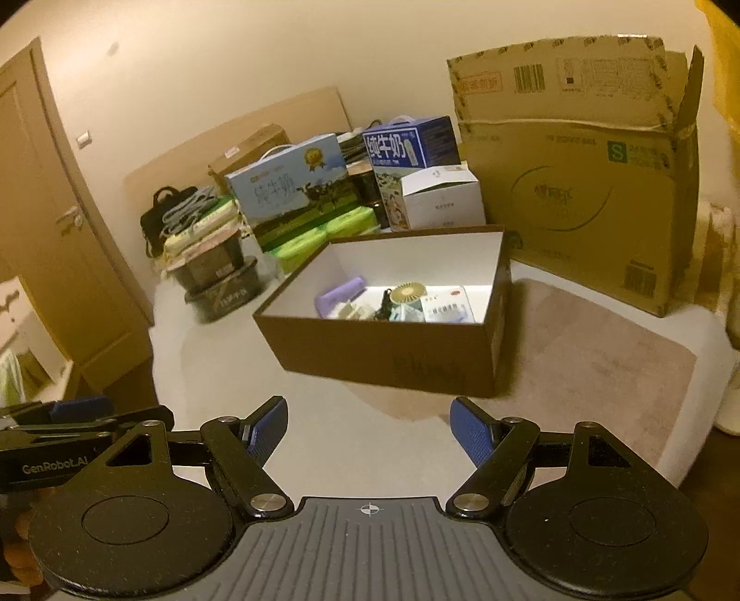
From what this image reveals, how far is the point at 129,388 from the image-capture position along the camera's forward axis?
158.8 centimetres

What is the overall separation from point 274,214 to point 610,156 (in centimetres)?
67.8

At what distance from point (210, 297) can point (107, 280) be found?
4.177 feet

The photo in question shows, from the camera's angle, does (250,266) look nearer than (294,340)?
No

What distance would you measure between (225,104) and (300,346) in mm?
1692

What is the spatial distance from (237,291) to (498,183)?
62.1 cm

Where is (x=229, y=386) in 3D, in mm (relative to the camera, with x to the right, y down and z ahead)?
(-247, 117, 575)

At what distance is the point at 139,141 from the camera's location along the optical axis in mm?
1325

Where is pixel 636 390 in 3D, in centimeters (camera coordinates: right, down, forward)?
(32.5, 8.5, 32.3)

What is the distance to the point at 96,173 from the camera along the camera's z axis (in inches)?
49.78

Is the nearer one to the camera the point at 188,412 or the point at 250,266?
the point at 188,412

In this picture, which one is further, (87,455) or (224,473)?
(87,455)

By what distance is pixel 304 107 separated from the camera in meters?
1.688

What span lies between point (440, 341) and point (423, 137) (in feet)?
1.427

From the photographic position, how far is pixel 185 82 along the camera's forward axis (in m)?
1.315

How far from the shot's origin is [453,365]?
0.389 metres

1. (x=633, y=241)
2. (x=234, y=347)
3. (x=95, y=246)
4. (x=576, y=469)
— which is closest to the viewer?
(x=576, y=469)

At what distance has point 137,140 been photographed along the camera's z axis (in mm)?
1317

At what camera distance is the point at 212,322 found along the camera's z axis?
2.607ft

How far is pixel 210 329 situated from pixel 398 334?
1.835ft

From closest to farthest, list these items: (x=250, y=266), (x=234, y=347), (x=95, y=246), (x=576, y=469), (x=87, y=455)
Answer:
(x=576, y=469), (x=87, y=455), (x=234, y=347), (x=250, y=266), (x=95, y=246)

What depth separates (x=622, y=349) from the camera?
377mm

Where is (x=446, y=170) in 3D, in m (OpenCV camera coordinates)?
(0.142, -0.274, 0.580)
